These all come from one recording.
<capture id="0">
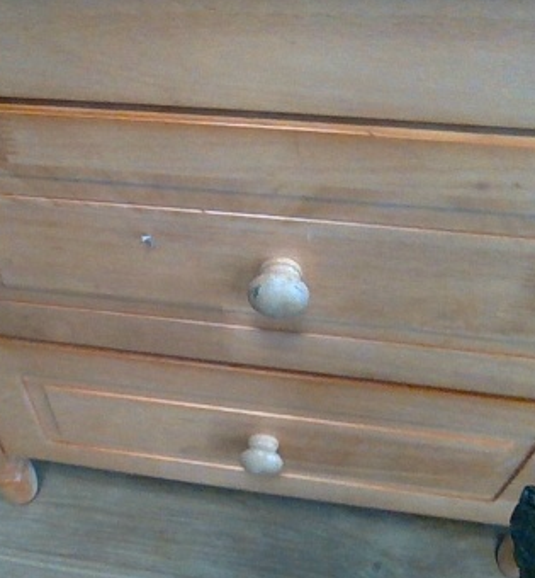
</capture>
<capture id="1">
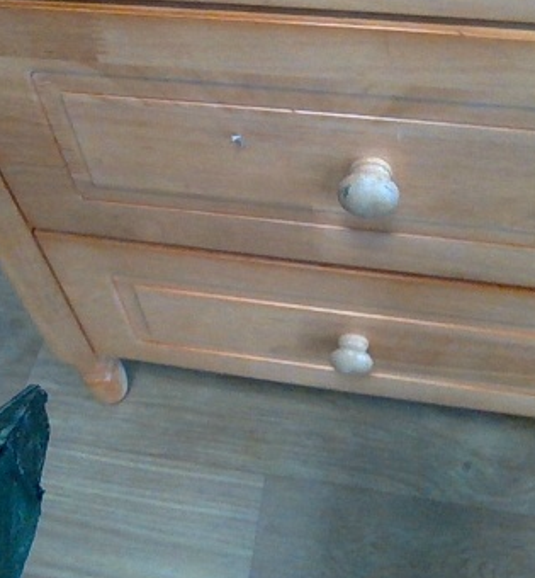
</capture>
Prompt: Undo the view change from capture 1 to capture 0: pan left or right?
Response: left

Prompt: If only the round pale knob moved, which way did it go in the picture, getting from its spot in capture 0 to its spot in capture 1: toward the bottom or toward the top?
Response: toward the top

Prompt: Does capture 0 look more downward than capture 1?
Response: no

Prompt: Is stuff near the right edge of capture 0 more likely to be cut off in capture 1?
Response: yes

